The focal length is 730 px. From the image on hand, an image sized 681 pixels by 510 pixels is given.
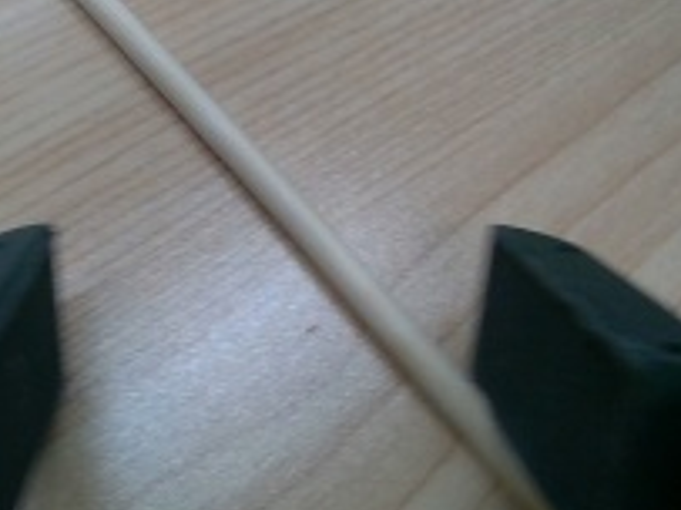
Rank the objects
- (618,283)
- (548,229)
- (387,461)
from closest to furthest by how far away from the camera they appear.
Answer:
(618,283)
(387,461)
(548,229)

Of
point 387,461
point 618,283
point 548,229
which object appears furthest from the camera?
point 548,229

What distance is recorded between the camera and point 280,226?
0.119m

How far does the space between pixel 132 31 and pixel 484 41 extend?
0.215 feet

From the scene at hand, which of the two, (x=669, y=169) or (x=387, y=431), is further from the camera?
(x=669, y=169)

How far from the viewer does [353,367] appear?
0.363ft

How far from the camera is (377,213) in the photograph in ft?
0.404

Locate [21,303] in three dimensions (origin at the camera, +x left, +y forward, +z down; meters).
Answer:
(0.034, 0.074, 0.005)

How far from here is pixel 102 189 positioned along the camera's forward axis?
11.6cm

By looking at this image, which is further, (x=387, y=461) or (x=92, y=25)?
(x=92, y=25)

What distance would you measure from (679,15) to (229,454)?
12.1 cm

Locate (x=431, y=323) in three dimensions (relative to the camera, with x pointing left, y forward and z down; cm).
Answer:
(-1.3, 11.6, 1.1)

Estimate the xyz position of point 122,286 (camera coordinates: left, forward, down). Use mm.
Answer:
(34, 110, 5)

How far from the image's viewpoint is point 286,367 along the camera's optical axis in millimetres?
109

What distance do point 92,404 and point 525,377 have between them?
5.9 cm

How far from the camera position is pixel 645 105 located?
0.466 ft

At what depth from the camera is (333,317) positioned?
0.114m

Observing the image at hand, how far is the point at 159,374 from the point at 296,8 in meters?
0.075

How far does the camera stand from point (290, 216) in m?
0.120

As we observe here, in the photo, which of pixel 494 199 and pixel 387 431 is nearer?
pixel 387 431

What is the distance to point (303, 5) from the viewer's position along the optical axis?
140mm

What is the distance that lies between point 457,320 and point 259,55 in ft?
0.194

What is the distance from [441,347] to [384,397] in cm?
1.2
